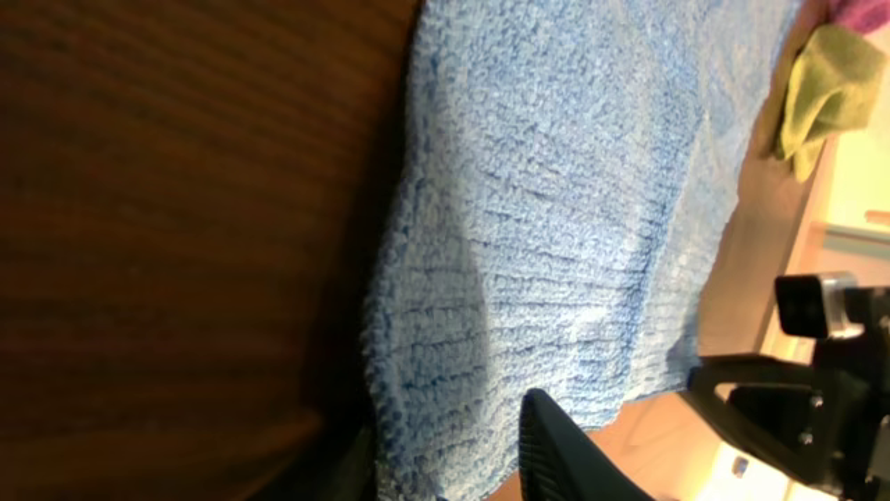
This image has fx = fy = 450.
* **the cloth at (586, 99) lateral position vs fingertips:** right by 4.1 centimeters
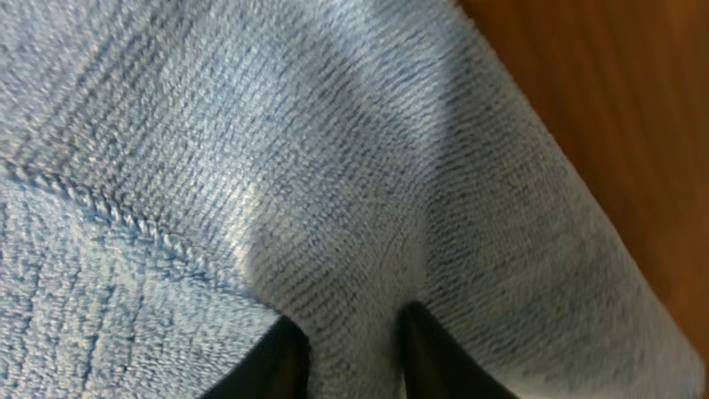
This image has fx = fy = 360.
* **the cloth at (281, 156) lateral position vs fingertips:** left by 1.6 centimeters
